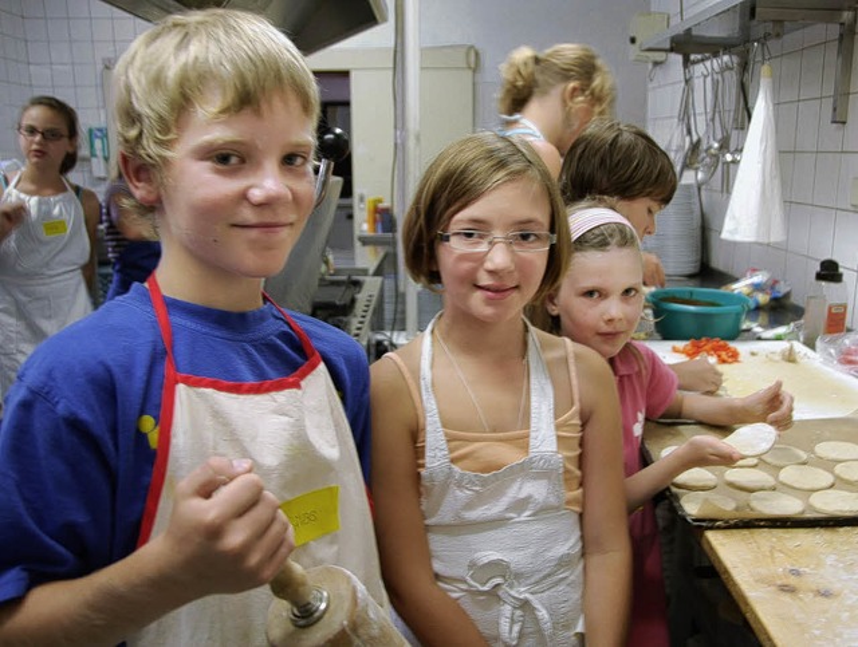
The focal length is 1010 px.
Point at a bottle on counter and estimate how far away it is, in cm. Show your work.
Location: (825, 304)
Edge pixels: (813, 347), (834, 260)
Size in the image = sqrt((834 - 813)^2 + (347 - 260)^2) = 89 px
True size: about 15.9 cm
Depth = focal length * true size / size in the image = 1010 * 15.9 / 89 = 180.4 cm
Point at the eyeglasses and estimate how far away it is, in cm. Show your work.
Location: (489, 240)
Edge pixels: (439, 239), (555, 241)
Size in the image = sqrt((555 - 439)^2 + (241 - 239)^2) = 116 px
True size: about 13.4 cm
Depth = focal length * true size / size in the image = 1010 * 13.4 / 116 = 116.7 cm
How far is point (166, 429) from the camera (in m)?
0.93
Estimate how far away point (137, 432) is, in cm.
92.0
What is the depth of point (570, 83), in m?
1.78
